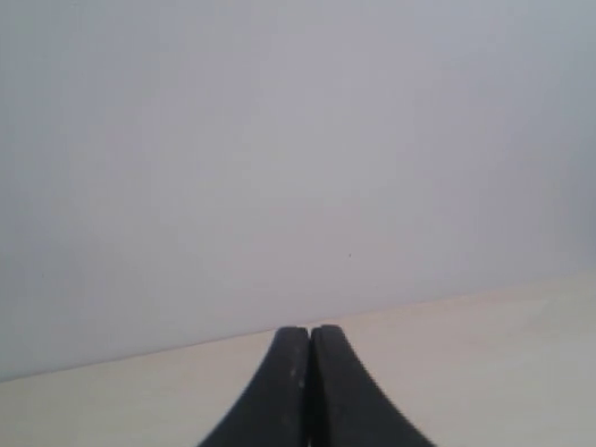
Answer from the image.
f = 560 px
The segment joining the surface at (x=430, y=310) and the surface at (x=77, y=246) has a length of 42.0 centimetres.
Measured point to point, the surface at (x=245, y=268) and the surface at (x=388, y=162) are 20.8 centimetres apart.
From the viewpoint of this photo, the surface at (x=21, y=391) is 66.4 centimetres away.
The distance from the camera to the surface at (x=245, y=268) is 66.7 centimetres.
Seen from the camera, the surface at (x=388, y=162) lies at a depth of 63.2 centimetres.
The distance from the camera to the surface at (x=430, y=310) is 67.9 centimetres.
